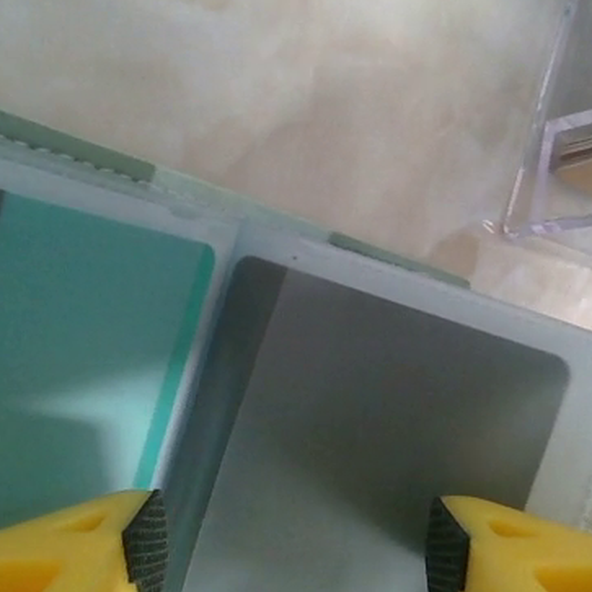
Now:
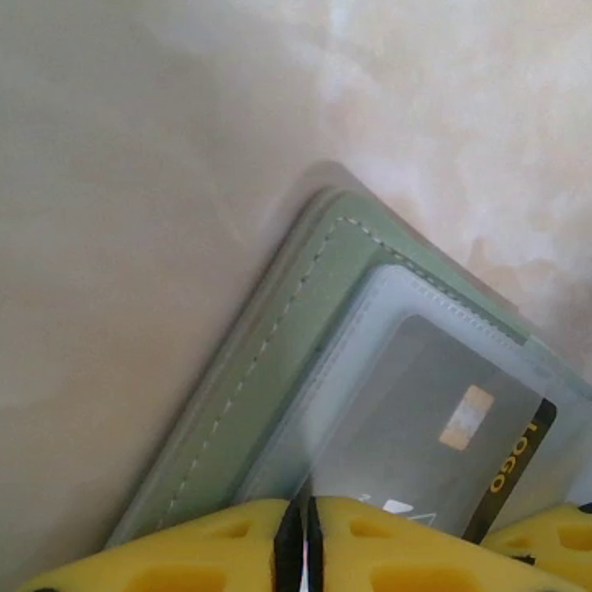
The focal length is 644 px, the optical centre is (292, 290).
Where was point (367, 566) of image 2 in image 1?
on the gripper
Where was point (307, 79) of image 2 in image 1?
out of view
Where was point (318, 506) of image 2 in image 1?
on the gripper
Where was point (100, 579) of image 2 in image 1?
on the gripper
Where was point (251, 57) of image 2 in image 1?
out of view
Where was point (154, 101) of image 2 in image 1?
out of view
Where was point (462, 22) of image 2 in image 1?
out of view
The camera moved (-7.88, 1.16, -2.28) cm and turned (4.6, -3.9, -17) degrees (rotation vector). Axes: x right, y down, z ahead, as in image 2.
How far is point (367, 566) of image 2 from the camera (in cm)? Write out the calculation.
Same point in image 1: it moves with the camera, so can't triangulate
Depth ≈ 6.9 cm
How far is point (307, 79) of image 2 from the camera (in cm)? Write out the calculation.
Same point in image 1: out of view, so can't triangulate
Depth ≈ 7.4 cm
